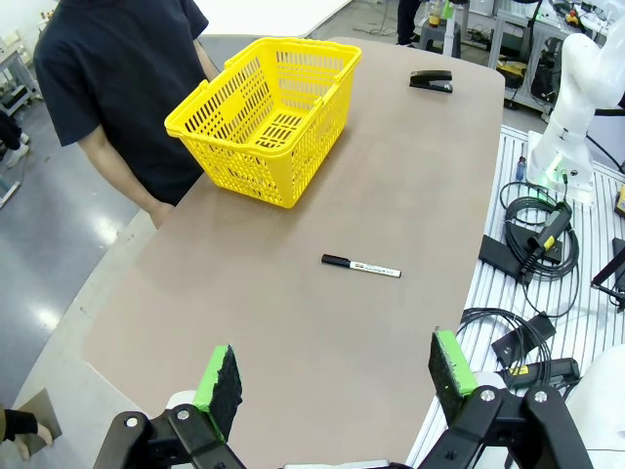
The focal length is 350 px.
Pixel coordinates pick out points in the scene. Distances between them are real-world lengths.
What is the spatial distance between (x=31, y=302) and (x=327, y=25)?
3.501 meters

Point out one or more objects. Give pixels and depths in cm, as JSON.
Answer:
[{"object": "basket", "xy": [249, 161], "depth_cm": 55.5}, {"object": "marker", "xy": [362, 266], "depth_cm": 59.2}]

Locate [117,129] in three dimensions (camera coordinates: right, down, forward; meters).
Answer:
(-0.453, -0.252, 0.720)

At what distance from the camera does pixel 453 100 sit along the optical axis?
831 mm

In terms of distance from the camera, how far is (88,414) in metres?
1.288

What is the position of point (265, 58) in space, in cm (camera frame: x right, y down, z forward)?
(-10.4, -41.0, 73.8)

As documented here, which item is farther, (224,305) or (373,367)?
(224,305)

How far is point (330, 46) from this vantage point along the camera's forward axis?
666mm

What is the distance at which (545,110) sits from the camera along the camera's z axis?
1980mm

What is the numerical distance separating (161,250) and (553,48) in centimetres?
284.8

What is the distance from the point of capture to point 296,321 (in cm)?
55.5

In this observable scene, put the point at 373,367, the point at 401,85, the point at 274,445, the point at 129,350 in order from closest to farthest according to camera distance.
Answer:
the point at 274,445 → the point at 373,367 → the point at 129,350 → the point at 401,85

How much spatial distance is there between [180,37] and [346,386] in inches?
31.50

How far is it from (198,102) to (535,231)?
2.699 ft

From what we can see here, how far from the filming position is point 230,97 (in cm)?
69.6

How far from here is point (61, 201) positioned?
215.0 cm

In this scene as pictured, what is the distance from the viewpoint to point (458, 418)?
8.0 centimetres

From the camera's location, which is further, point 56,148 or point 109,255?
point 56,148
